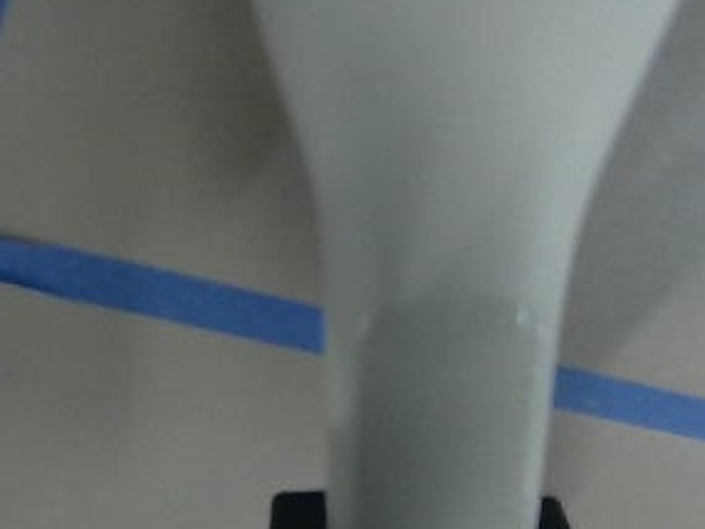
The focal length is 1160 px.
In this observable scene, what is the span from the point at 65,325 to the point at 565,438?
0.305 ft

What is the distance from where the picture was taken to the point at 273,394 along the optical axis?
0.19m

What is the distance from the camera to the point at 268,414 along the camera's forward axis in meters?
0.19

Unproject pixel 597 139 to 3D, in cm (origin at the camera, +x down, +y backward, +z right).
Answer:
(-1.5, -14.1, 3.0)

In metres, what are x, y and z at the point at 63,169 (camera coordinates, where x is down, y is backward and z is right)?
(-0.013, -0.154, -0.039)

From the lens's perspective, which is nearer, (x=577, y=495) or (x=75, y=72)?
(x=75, y=72)

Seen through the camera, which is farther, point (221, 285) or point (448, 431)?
point (221, 285)

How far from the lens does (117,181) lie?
157 mm

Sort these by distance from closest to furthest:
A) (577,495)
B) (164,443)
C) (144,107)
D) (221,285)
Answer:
(144,107), (221,285), (164,443), (577,495)

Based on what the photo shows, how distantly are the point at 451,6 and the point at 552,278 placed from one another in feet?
0.12

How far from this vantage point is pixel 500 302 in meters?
0.14

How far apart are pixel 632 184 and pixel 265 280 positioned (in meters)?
0.06

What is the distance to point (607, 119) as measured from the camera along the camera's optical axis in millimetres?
141

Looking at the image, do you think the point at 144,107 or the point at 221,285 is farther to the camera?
the point at 221,285

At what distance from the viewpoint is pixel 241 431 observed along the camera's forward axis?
196 mm

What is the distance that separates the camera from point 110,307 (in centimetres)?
17.2

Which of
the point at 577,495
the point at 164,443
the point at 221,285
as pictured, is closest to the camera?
the point at 221,285

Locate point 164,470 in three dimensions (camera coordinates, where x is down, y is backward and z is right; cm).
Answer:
(3.6, -20.0, -3.3)

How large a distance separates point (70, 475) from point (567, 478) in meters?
0.09

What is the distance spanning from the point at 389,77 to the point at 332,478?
5.2cm

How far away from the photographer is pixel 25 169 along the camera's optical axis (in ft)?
0.50

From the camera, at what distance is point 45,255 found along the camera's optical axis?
0.16 metres
